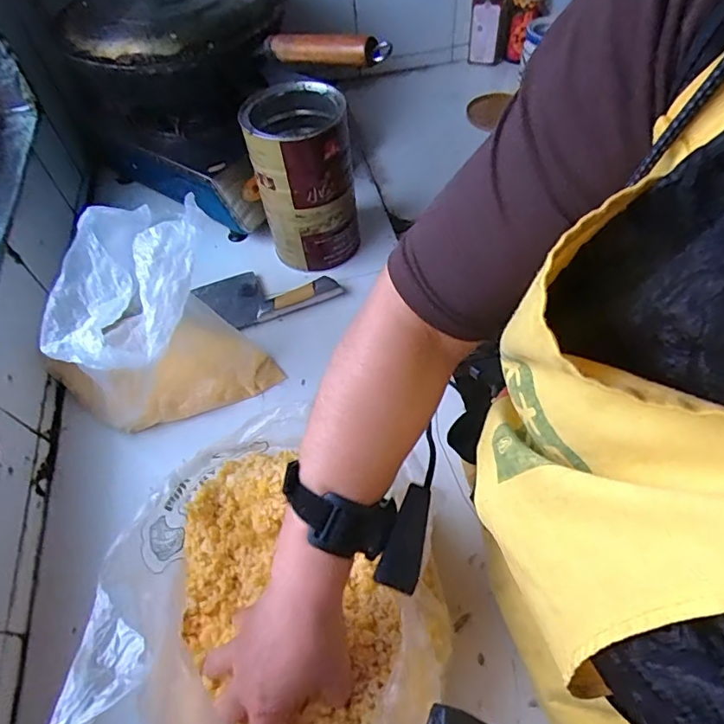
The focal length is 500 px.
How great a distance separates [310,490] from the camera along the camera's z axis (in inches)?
12.85

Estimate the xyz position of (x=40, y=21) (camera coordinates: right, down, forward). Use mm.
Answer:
(-419, -444, 660)

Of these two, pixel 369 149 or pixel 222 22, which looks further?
pixel 369 149

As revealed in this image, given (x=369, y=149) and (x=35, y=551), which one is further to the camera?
(x=369, y=149)

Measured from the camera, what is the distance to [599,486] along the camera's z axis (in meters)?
0.20

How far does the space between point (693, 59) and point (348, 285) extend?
552 mm

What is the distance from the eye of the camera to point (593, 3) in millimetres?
195

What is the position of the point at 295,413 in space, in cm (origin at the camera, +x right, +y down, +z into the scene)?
(-5.5, 4.3, 41.5)

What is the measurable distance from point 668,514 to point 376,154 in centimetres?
82.5

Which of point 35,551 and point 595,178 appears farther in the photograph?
point 35,551

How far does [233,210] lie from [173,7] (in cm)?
25.8

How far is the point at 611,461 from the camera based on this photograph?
214 mm

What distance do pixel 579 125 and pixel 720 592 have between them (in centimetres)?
17.5

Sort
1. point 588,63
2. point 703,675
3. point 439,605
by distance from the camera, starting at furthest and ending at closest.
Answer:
1. point 439,605
2. point 588,63
3. point 703,675

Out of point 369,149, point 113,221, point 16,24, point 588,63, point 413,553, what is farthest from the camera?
point 369,149

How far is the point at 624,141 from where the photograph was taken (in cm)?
19.1

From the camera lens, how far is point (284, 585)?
0.33 meters

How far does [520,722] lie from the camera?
16.03 inches

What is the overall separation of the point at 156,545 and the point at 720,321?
0.41m

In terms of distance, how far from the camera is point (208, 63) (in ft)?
2.13

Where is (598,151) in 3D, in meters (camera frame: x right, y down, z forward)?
(0.094, -0.084, 0.198)

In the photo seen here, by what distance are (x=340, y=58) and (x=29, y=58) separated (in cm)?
44.8

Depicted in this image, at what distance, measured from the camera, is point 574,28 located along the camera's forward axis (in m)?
0.20
